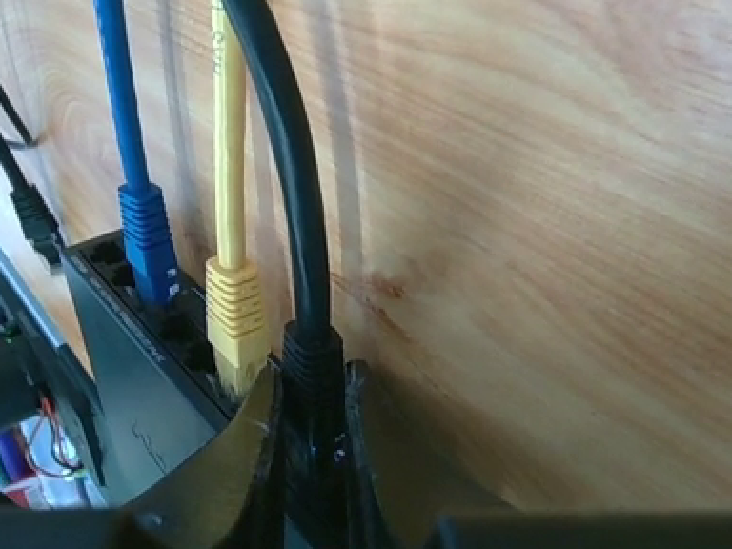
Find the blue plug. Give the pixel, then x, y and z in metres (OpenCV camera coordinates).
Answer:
(143, 220), at (-0.055, -0.013, 0.181)

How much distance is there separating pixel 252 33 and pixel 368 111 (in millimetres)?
21

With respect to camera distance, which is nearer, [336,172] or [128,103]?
[336,172]

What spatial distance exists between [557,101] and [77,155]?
8.44 inches

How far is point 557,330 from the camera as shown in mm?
101

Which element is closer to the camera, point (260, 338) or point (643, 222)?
point (643, 222)

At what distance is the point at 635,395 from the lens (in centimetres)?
9.4

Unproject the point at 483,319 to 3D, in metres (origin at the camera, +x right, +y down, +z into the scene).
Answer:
(0.017, 0.007, 0.112)

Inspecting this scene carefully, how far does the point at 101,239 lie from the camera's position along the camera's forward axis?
0.211 meters

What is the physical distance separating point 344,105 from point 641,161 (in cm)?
5.4

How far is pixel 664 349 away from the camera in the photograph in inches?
3.47

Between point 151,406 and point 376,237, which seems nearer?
point 376,237

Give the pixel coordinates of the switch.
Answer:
(136,384)

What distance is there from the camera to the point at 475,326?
11.4 centimetres

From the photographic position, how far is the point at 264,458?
0.313 feet

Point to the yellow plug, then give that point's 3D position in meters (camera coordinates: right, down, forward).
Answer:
(229, 305), at (-0.029, 0.007, 0.153)

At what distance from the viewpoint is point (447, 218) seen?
11.0 centimetres

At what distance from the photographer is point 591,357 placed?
98mm

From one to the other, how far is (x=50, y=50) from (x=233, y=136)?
13.8 centimetres

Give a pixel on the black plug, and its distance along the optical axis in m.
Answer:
(307, 355), 0.131 m

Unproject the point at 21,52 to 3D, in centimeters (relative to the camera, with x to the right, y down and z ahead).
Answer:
(-12.9, -8.3, 26.9)
